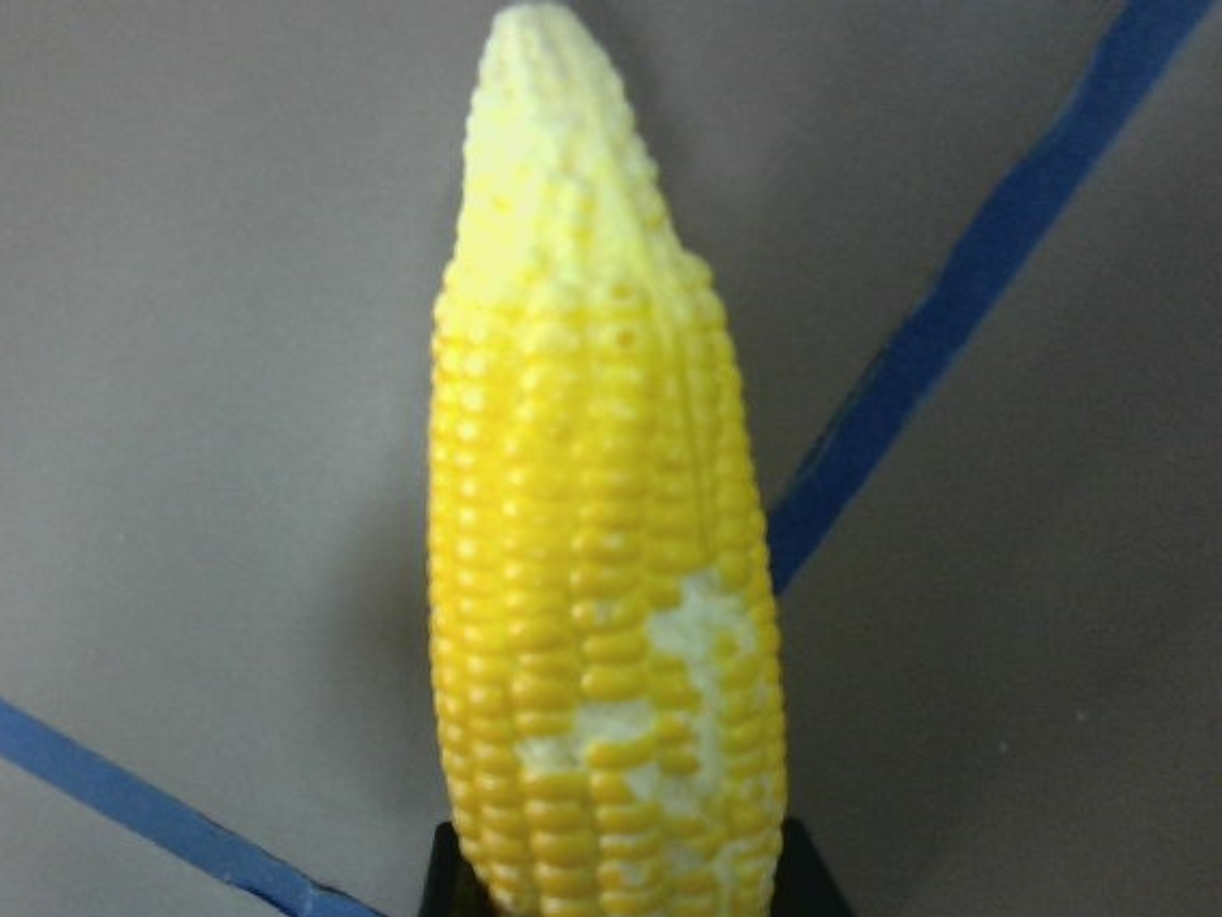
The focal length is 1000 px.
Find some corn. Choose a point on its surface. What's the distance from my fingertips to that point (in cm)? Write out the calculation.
Where the fingertips would meet: pixel (616, 878), depth ≈ 16.0 cm
Corn: pixel (607, 689), depth ≈ 11.2 cm
Ahead = object depth − fingertip depth = 11.2 − 16.0 = -4.8 cm
Right of the fingertips ≈ -0.5 cm
Down from the fingertips ≈ -3.8 cm
Distance = √(ahead² + right² + down²) = √((-4.8)² + (-0.5)² + (-3.8)²) = 6.1 cm
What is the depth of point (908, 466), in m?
0.155
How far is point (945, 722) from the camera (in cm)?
16.5
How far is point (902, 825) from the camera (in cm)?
17.1
